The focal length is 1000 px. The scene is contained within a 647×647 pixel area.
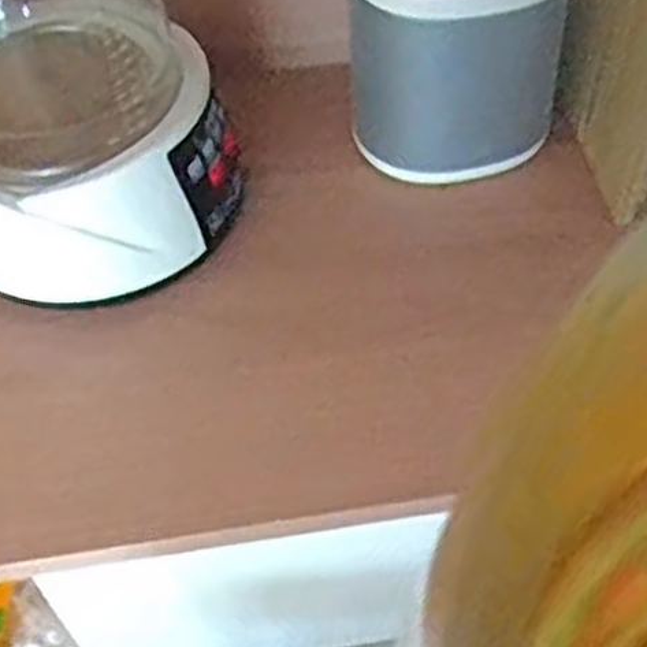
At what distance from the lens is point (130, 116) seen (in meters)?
0.52

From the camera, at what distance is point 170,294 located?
22.60 inches

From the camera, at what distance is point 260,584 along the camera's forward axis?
54.9cm

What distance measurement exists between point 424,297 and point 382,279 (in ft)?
0.09

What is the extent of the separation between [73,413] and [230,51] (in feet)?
0.85

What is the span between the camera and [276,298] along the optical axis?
0.57 metres

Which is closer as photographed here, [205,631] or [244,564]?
[244,564]

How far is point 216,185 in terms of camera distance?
56.3cm

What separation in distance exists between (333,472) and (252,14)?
0.30 metres

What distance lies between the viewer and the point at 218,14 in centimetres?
63.6

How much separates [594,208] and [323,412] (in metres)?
0.22

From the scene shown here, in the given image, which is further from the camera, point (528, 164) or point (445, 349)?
point (528, 164)

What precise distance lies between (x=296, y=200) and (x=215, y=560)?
218 millimetres

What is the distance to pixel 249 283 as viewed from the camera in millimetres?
578

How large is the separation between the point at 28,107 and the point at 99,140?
0.04 metres

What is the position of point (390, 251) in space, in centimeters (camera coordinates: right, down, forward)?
(3.9, -4.2, 57.8)

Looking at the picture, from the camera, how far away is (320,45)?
656 mm

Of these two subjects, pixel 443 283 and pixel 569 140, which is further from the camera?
pixel 569 140

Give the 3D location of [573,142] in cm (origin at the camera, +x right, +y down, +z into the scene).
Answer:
(16.1, -11.6, 62.5)

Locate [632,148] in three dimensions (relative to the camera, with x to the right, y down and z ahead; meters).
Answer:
(0.181, -0.102, 0.567)

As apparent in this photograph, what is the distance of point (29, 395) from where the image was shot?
1.803ft
